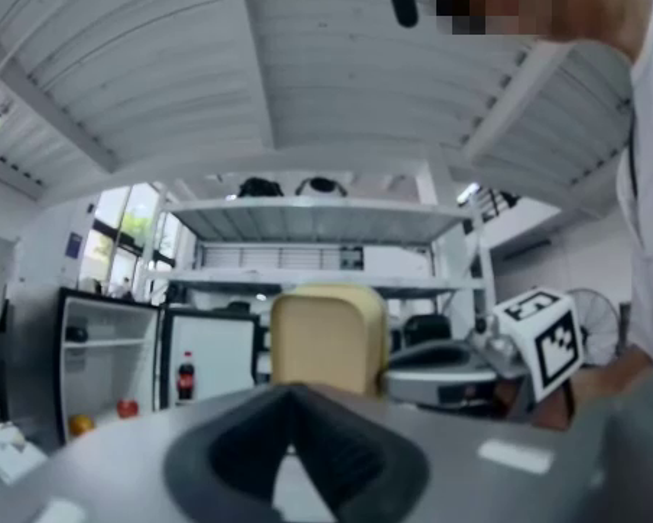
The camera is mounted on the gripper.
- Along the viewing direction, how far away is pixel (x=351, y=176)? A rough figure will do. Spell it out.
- Sixteen feet
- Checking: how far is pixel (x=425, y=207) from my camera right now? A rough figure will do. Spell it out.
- Four feet
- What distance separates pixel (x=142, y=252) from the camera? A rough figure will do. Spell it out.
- Fifteen feet
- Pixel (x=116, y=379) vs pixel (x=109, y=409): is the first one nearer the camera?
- No
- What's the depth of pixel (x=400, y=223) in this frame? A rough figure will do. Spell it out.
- Five feet
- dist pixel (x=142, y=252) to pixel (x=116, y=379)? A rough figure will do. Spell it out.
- Nineteen feet
